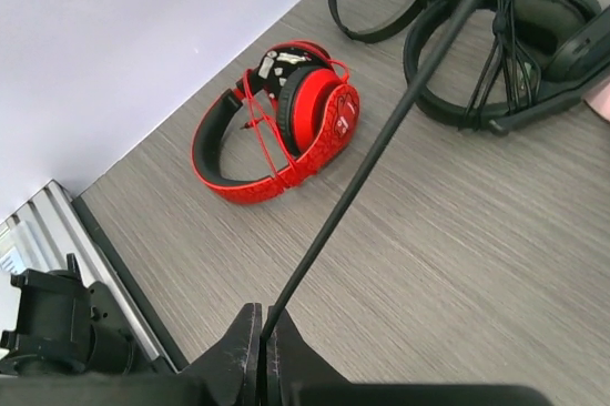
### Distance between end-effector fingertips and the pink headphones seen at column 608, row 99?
400 millimetres

